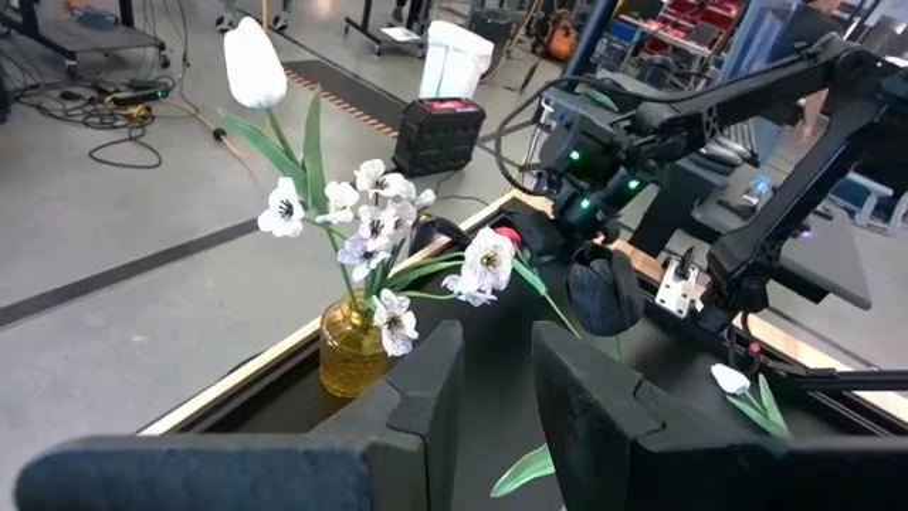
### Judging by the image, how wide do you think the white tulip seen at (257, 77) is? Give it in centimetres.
3.2

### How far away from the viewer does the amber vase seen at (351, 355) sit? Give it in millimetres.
416

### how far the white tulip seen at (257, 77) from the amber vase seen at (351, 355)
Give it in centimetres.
24.4

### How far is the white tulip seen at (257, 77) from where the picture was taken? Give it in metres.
0.270

